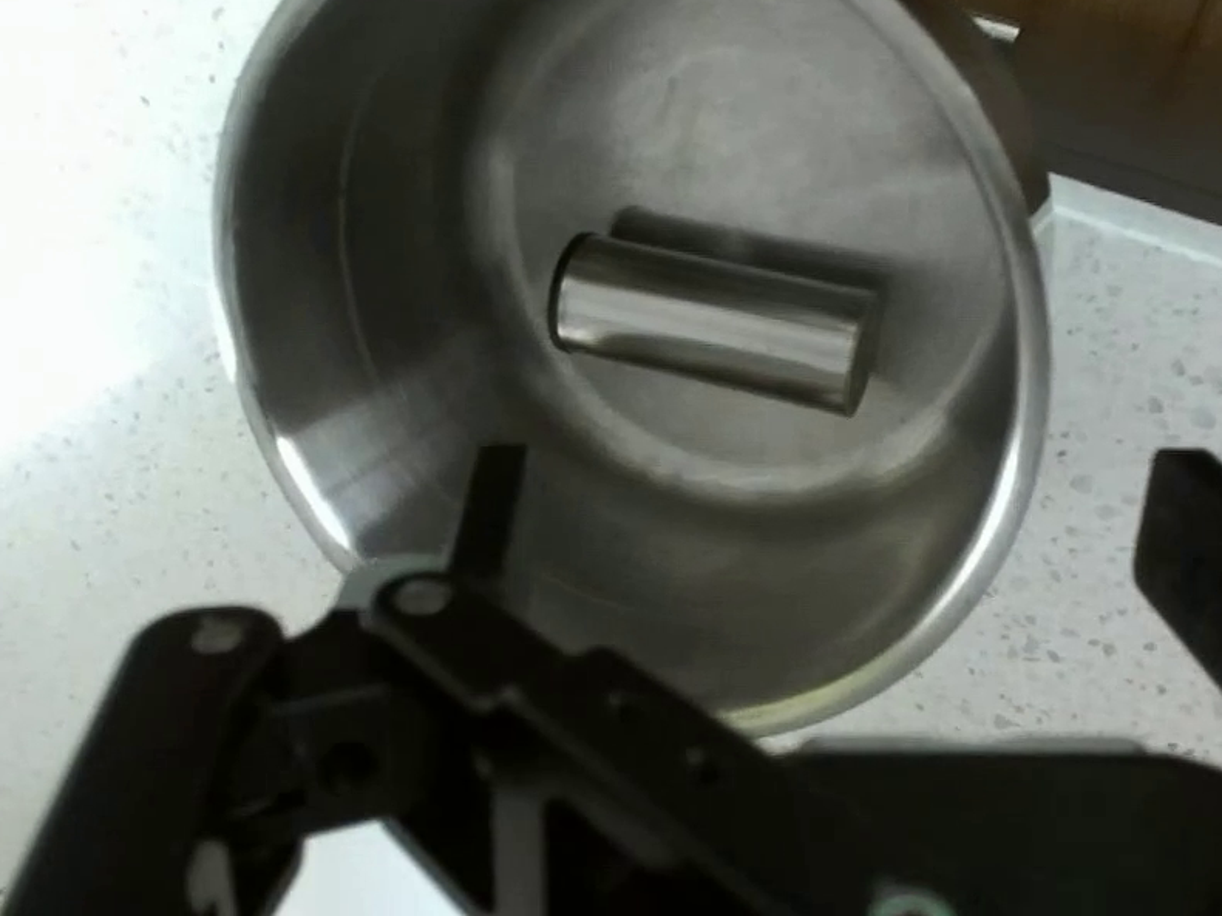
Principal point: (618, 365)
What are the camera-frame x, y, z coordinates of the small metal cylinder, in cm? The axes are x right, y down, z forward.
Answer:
(3.3, -0.8, 27.3)
